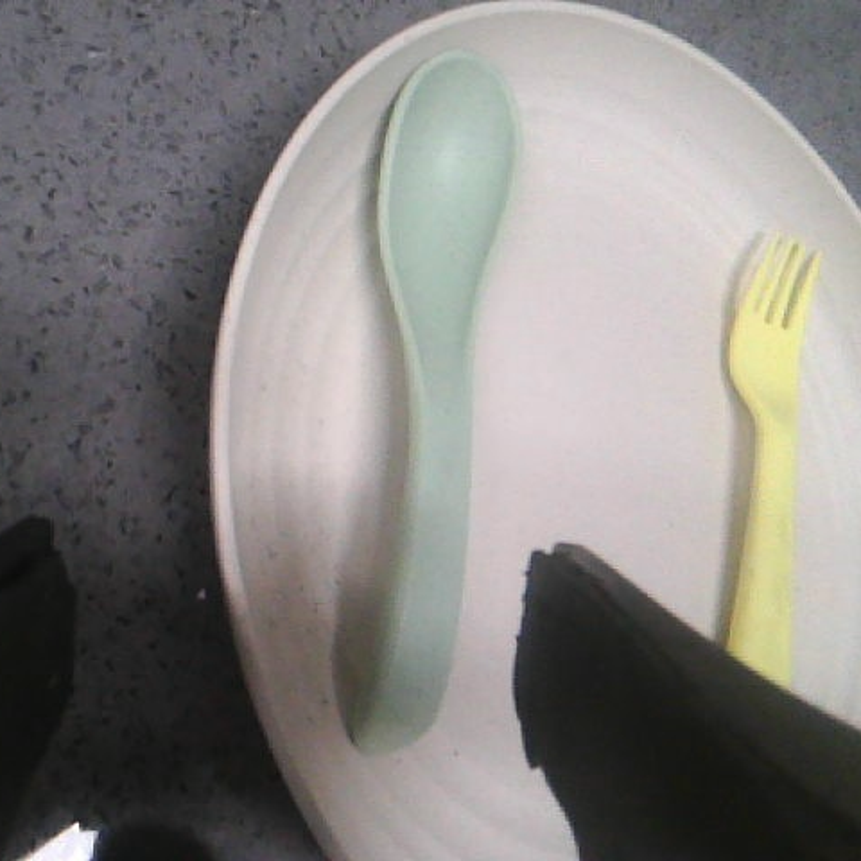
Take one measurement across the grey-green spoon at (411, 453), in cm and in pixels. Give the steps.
Physical size ~ 14.8 cm
Opposite edges: (374, 753), (462, 53)
Size in the image = sqrt((462 - 374)**2 + (753 - 53)**2) = 706 px
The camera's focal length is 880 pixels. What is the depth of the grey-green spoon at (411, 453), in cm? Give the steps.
Distance = focal length * physical size / size in the image = 880 * 14.8 / 706 = 18.4 cm
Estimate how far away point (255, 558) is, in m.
0.157
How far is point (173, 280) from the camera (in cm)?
18.3
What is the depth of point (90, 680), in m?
0.157
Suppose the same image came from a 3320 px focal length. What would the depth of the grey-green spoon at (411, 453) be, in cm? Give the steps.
Distance = focal length * physical size / size in the image = 3320 * 14.8 / 706 = 69.6 cm
